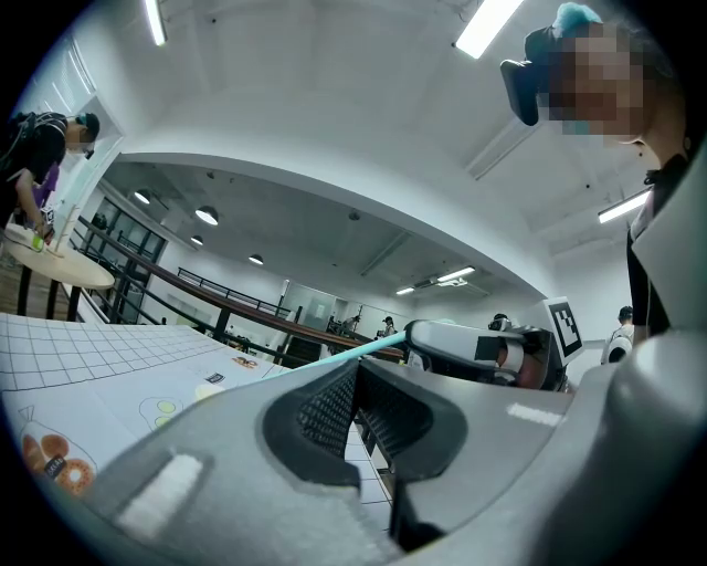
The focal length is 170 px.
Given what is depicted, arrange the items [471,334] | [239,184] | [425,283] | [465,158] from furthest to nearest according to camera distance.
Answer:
[425,283] → [239,184] → [465,158] → [471,334]

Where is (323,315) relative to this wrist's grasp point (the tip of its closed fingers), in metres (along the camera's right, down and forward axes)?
(-1.109, 1.176, 5.462)

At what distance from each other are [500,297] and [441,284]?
1.697 m

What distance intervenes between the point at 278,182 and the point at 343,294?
418.6 centimetres

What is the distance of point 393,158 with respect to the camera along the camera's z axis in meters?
1.593

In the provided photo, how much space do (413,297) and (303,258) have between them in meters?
4.089

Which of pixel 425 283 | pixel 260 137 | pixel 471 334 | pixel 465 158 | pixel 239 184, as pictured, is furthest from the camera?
pixel 425 283

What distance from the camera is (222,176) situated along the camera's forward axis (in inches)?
109.55

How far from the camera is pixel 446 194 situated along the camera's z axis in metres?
1.647

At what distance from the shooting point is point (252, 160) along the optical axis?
1.184 metres

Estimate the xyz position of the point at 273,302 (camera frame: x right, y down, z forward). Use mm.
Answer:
(-2665, 738, 5087)

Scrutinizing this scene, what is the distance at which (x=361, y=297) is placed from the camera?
5426mm

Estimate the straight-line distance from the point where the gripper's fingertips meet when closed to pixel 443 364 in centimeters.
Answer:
8.8

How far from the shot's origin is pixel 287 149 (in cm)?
131.0

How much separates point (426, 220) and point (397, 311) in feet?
14.844

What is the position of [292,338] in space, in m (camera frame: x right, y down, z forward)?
(-2.480, 2.328, 6.127)

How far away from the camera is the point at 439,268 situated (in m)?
4.503

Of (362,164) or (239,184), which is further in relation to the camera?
(239,184)

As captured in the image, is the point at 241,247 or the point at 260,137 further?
the point at 241,247

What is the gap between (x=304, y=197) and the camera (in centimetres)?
321.3

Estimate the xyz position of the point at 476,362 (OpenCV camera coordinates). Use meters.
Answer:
(0.100, 0.068, 0.111)

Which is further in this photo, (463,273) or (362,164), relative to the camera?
(463,273)

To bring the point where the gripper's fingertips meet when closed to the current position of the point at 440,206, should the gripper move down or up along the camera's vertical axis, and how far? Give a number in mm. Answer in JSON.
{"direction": "up", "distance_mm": 825}

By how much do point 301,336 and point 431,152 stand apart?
254.3 centimetres

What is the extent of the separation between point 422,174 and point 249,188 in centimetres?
358.7

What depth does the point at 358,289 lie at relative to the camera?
5466 mm

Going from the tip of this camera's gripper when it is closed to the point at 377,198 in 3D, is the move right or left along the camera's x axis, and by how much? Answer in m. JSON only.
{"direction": "right", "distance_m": 0.184}
